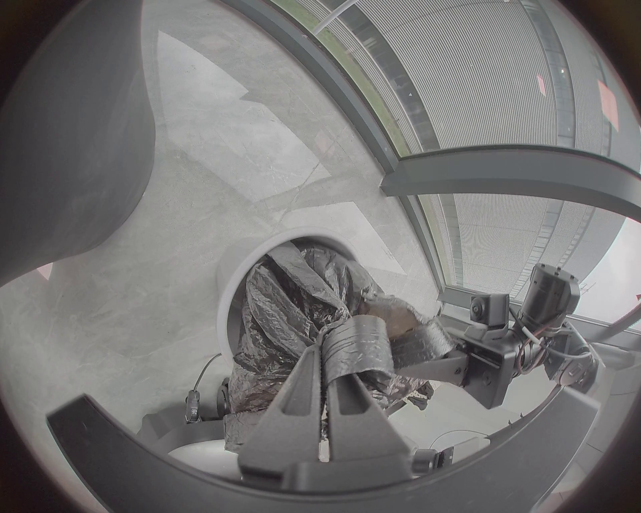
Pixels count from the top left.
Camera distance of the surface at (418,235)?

939 millimeters

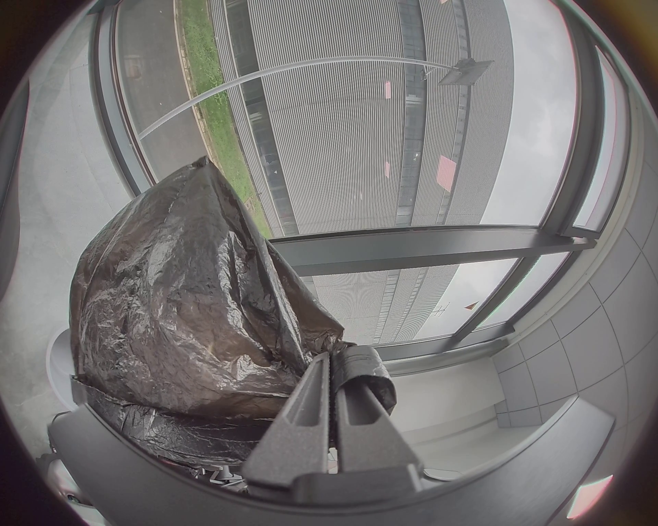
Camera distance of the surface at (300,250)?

705 millimeters

